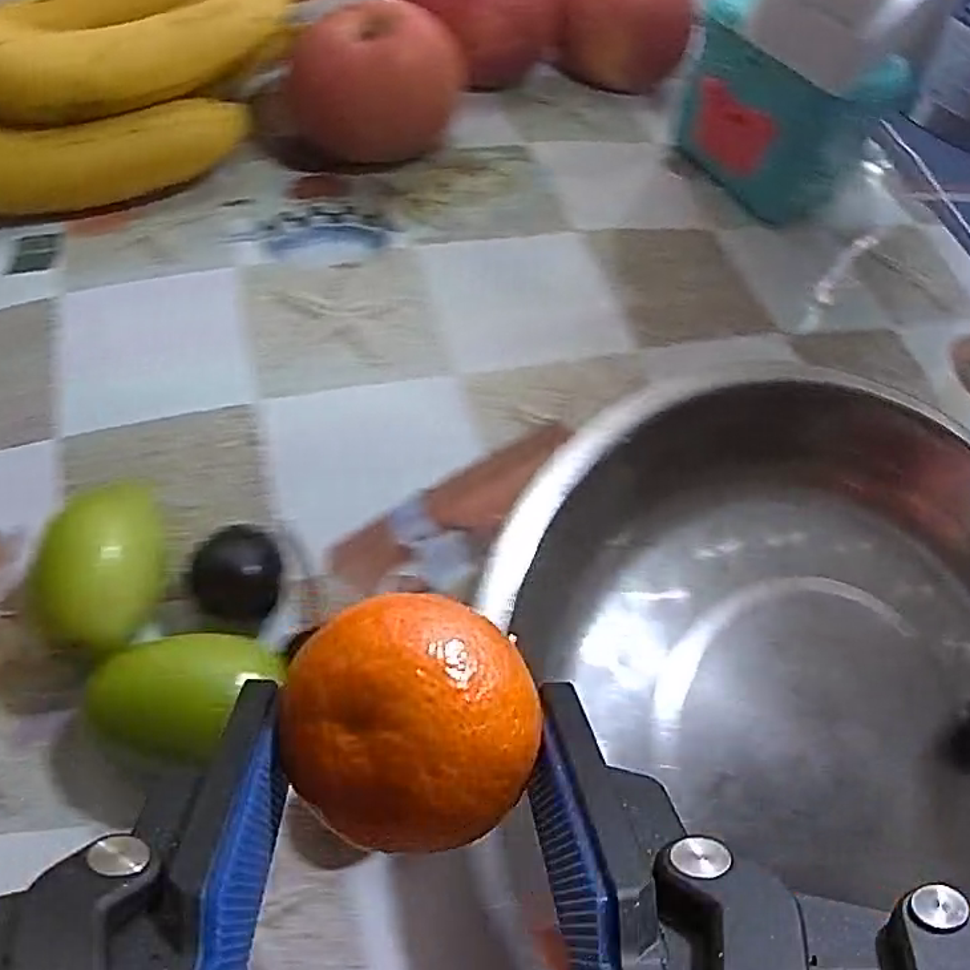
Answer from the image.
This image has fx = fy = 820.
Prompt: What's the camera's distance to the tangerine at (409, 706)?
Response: Roughly 9.7cm from the viewpoint.

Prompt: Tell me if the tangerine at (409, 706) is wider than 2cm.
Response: yes

